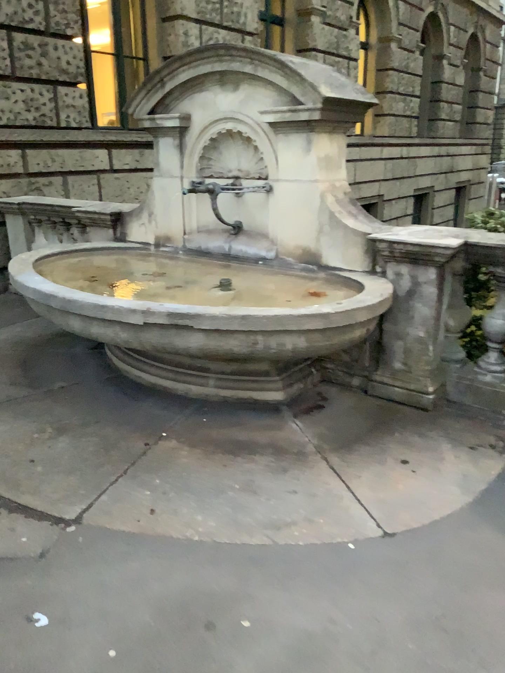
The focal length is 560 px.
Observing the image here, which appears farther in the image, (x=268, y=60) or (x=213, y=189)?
(x=213, y=189)

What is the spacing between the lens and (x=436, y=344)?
346 cm

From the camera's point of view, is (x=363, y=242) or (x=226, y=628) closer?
(x=226, y=628)

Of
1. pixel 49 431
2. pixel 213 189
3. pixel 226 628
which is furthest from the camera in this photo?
pixel 213 189

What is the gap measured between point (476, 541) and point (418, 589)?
416mm

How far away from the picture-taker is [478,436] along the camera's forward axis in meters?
3.14

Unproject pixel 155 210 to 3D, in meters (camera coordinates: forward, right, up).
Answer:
(4.59, -0.79, 0.98)

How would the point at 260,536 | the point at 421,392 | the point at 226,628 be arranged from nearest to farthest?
the point at 226,628 < the point at 260,536 < the point at 421,392

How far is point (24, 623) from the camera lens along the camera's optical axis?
1.92m

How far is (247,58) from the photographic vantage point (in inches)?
143

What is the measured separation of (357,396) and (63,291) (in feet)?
6.41

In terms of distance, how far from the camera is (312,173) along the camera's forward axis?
3623mm

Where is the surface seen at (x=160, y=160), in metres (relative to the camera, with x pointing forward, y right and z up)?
(4.43, -0.73, 1.35)

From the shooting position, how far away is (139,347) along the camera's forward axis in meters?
3.11

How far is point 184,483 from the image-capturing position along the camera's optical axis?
8.94 feet

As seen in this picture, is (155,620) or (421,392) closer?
(155,620)

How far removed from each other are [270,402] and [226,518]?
1.15 metres

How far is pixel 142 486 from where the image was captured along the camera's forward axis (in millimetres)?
2699

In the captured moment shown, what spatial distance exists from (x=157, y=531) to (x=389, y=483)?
1.13 metres

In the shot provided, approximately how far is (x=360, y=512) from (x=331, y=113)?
8.04 ft

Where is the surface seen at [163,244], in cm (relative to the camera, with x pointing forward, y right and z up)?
(461, -73, 70)

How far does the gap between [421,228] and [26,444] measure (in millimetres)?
2639

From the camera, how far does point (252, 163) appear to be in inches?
157
